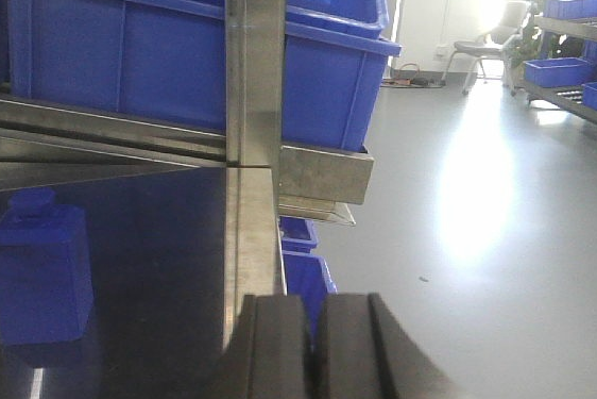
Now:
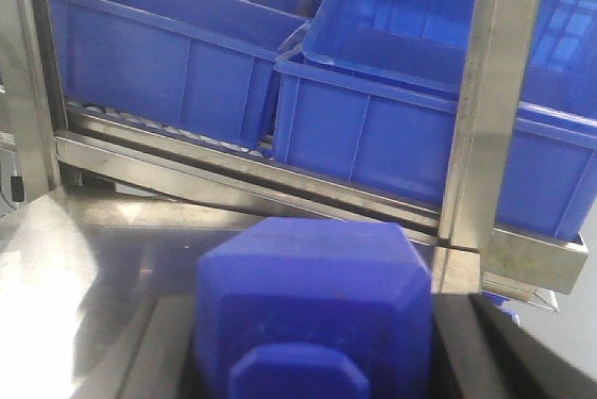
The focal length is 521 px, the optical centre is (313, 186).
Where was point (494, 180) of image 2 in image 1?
[274, 84]
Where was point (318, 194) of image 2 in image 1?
[77, 131]
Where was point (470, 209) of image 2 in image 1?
[254, 120]
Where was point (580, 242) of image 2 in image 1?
[365, 151]
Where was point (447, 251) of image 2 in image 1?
[239, 170]
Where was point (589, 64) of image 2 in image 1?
out of view
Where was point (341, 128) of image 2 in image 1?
[96, 47]
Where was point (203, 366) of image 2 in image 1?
out of view
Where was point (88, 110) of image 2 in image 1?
out of view
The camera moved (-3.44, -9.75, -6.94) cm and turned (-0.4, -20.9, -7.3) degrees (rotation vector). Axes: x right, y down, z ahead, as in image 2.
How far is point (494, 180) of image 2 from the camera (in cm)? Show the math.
In image 1: (274, 84)
Lens distortion: small
Corrected for the turn = (274, 84) rotated by (0.4, 20.9, 7.3) degrees = (483, 84)
Shift in y = 84 - 180 = -96 px
Pixels from centre = 84 - 186 = -102 px
Depth = (focal length × move down - pixels from centre × move ahead) / shift = (521 × (-9.75) - (-102) × (-6.94)) / (-96) = (-5079.75 - 707.88) / (-96) = -5787.63 / (-96) = 60.3 cm
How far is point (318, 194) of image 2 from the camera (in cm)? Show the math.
In image 1: (77, 131)
Lens distortion: small
Corrected for the turn = (77, 131) rotated by (0.4, 20.9, 7.3) degrees = (289, 117)
Shift in y = 117 - 194 = -77 px
Pixels from centre = 117 - 186 = -69 px
Depth = (focal length × move down - pixels from centre × move ahead) / shift = (521 × (-9.75) - (-69) × (-6.94)) / (-77) = (-5079.75 - 478.86) / (-77) = -5558.61 / (-77) = 72.2 cm
